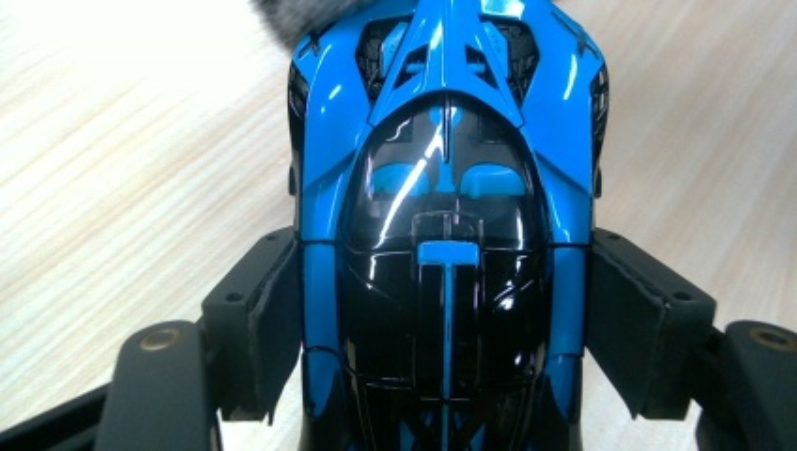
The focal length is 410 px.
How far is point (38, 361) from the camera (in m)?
0.153
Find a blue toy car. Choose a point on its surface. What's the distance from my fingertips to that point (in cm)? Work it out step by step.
Where the fingertips would meet: at (435, 249), depth ≈ 11.2 cm
Blue toy car: at (450, 96), depth ≈ 7.6 cm
Forward = object depth - fingertip depth = 7.6 - 11.2 = -3.6 cm
Right of the fingertips ≈ -0.1 cm
Down from the fingertips ≈ -3.1 cm
Straight-line distance = √(forward² + right² + down²) = √((-3.6)² + (-0.1)² + (-3.1)²) = 4.8 cm
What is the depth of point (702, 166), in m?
0.203
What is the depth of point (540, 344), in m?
0.075
